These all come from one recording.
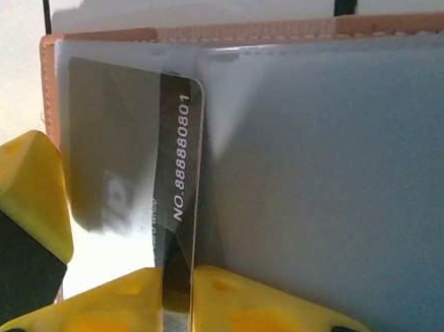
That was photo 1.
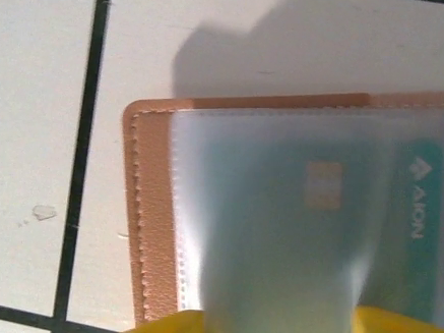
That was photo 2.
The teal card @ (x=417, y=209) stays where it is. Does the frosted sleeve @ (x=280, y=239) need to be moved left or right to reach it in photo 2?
Right
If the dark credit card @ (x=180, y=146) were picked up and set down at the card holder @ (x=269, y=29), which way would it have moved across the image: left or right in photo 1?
Right
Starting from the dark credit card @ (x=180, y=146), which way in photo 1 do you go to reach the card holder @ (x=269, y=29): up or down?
Up
